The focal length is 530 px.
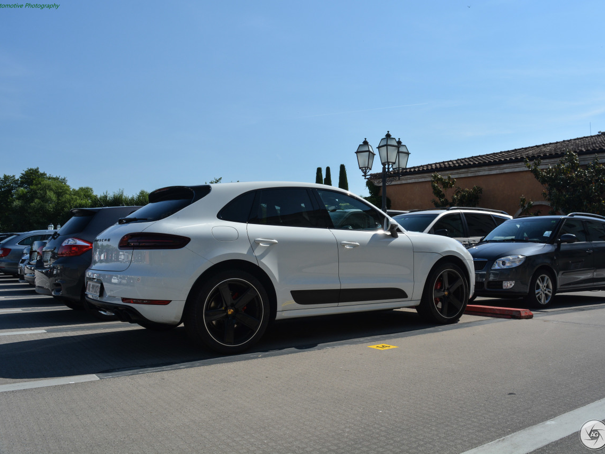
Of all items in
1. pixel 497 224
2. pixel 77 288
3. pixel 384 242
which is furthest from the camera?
pixel 497 224

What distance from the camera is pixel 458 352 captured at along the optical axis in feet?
16.9

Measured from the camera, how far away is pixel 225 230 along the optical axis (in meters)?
5.06

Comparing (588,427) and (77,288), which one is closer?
(588,427)

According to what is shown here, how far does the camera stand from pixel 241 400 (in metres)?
3.70

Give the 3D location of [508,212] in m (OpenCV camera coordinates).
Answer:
(9.84, -0.68, 24.81)

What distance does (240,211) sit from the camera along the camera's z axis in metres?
5.32

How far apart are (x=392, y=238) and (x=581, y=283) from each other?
515cm

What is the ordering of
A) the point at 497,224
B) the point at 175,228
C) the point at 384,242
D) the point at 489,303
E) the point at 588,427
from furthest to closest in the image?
the point at 497,224
the point at 489,303
the point at 384,242
the point at 175,228
the point at 588,427

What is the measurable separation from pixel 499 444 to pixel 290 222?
3.21 meters

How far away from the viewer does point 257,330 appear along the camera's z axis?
16.9 feet

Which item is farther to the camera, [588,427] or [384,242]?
[384,242]

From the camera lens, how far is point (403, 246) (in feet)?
20.8

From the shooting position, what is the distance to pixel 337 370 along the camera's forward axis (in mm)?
4501

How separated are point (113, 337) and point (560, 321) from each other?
19.0 ft

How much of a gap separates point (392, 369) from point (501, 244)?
219 inches

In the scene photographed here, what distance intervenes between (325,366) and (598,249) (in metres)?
7.51

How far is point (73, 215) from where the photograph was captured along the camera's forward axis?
846 cm

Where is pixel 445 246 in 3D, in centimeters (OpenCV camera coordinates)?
(187, 26, 682)

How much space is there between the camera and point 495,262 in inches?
342

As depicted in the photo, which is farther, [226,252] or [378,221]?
[378,221]

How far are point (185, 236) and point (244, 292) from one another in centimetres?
80

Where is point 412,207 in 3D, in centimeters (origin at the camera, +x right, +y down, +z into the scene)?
(614, -110, 2917)
